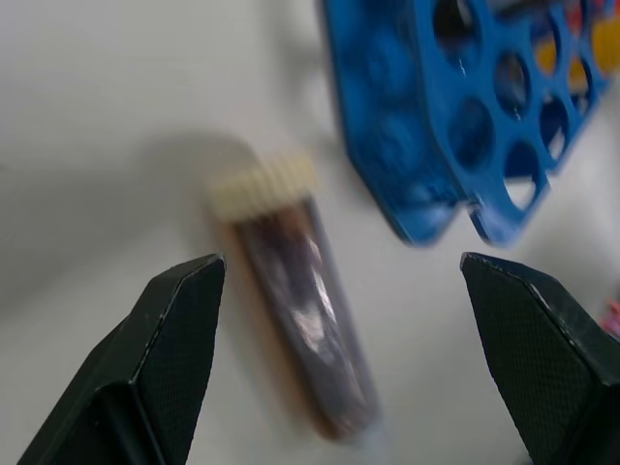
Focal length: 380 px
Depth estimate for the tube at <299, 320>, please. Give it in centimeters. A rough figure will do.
13 centimeters

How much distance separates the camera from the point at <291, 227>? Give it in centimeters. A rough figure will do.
13 centimeters

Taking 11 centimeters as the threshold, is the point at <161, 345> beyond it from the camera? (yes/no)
No

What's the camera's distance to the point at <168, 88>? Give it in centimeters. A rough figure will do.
13 centimeters

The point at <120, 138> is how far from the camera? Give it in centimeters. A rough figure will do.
12 centimeters

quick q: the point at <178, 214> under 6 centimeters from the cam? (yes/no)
No

